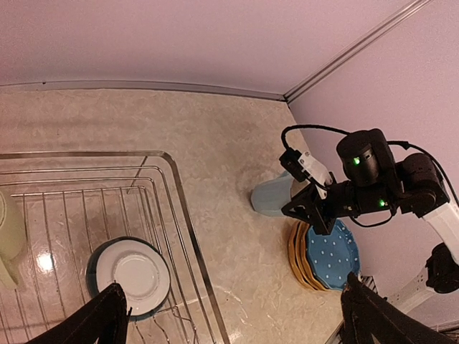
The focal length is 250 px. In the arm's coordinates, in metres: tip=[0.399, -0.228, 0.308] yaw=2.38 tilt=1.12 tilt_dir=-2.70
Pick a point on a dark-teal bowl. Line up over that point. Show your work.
Dark-teal bowl: at (91, 275)
Where the gripper would land: (107, 298)
Gap right in the picture ≈ -0.033 m
Gap up in the picture ≈ 0.023 m
Picture right, in the arm's axes = (cos(yaw), sin(yaw)) = (cos(2.38), sin(2.38)) = (-0.724, 0.690)
Picture up, in the arm's axes = (-sin(yaw), cos(yaw)) = (-0.690, -0.724)
Move = gap right · picture right + gap up · picture up = -0.033 · (-0.724, 0.690) + 0.023 · (-0.690, -0.724) = (0.008, -0.039) m
New position = tip + move = (0.399, -0.228) + (0.008, -0.039) = (0.407, -0.267) m
Length of the move = √(0.008² + (-0.039)²) = 0.040 m
Lined up before moving (within 0.02 m)? 0.040 ≥ 0.02, so no
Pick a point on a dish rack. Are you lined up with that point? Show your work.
Dish rack: at (181, 207)
Where the gripper would land: (107, 298)
Gap right in the picture ≈ 0.108 m
Gap up in the picture ≈ 0.169 m
Picture right, in the arm's axes = (cos(yaw), sin(yaw)) = (cos(2.38), sin(2.38)) = (-0.724, 0.690)
Picture up, in the arm's axes = (-sin(yaw), cos(yaw)) = (-0.690, -0.724)
Move = gap right · picture right + gap up · picture up = 0.108 · (-0.724, 0.690) + 0.169 · (-0.690, -0.724) = (-0.195, -0.048) m
New position = tip + move = (0.399, -0.228) + (-0.195, -0.048) = (0.204, -0.276) m
Length of the move = √((-0.195)² + (-0.048)²) = 0.201 m
Lined up (within 0.02 m)? 0.201 ≥ 0.02, so no
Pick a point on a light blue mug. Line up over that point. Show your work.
Light blue mug: at (271, 197)
Where the gripper would land: (107, 298)
Gap right in the picture ≈ 0.266 m
Gap up in the picture ≈ 0.205 m
Picture right, in the arm's axes = (cos(yaw), sin(yaw)) = (cos(2.38), sin(2.38)) = (-0.724, 0.690)
Picture up, in the arm's axes = (-sin(yaw), cos(yaw)) = (-0.690, -0.724)
Move = gap right · picture right + gap up · picture up = 0.266 · (-0.724, 0.690) + 0.205 · (-0.690, -0.724) = (-0.334, 0.035) m
New position = tip + move = (0.399, -0.228) + (-0.334, 0.035) = (0.065, -0.193) m
Length of the move = √((-0.334)² + 0.035²) = 0.336 m
Lined up before moving (within 0.02 m)? 0.336 ≥ 0.02, so no
